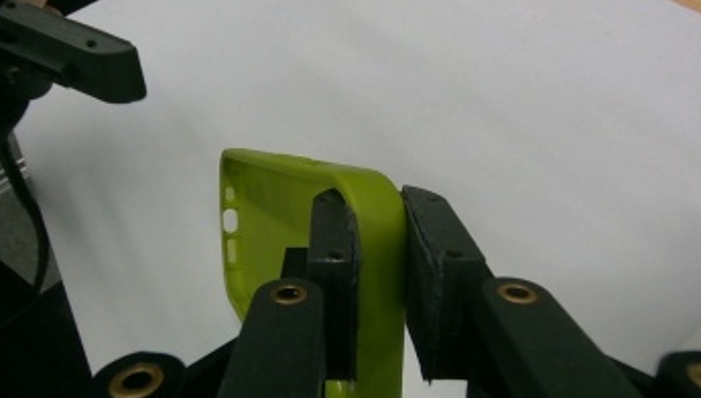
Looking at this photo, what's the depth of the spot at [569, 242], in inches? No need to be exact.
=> 10
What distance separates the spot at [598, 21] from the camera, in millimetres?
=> 355
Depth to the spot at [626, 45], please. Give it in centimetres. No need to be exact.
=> 34
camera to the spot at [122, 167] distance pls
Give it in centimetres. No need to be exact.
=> 35
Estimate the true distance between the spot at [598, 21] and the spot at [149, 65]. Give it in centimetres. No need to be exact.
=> 39
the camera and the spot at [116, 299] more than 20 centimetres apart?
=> yep
